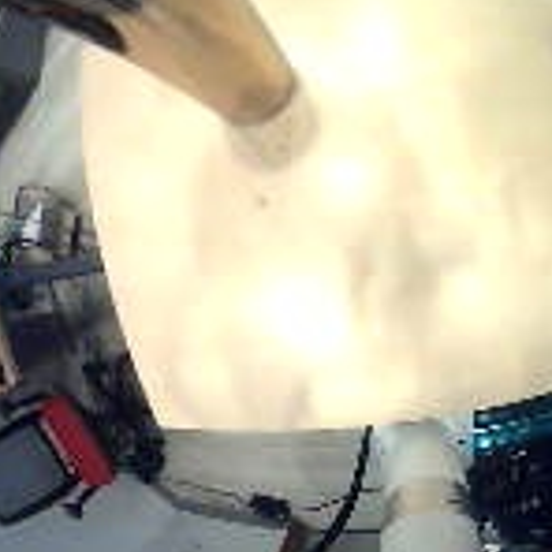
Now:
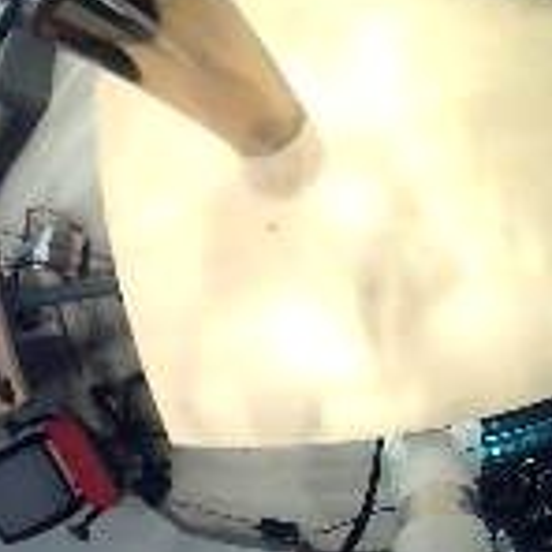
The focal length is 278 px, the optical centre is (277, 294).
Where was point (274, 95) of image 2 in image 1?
[267, 64]
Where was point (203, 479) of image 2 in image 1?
[196, 455]
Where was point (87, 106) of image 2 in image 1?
[78, 81]
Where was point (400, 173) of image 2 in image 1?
[400, 147]
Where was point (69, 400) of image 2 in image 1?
[62, 379]
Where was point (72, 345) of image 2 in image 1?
[65, 322]
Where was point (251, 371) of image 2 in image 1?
[240, 351]
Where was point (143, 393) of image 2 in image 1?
[132, 371]
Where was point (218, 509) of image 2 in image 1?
[211, 485]
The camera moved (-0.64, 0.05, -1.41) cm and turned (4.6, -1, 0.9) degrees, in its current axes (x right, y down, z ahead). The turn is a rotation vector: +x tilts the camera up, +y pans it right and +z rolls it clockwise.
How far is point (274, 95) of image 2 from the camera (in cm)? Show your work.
In image 1: (267, 64)
Lens distortion: too large to triangulate
Estimated depth ≈ 23.5 cm
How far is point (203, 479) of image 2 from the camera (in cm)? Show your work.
In image 1: (196, 455)
Lens distortion: too large to triangulate
Estimated depth ≈ 138.0 cm
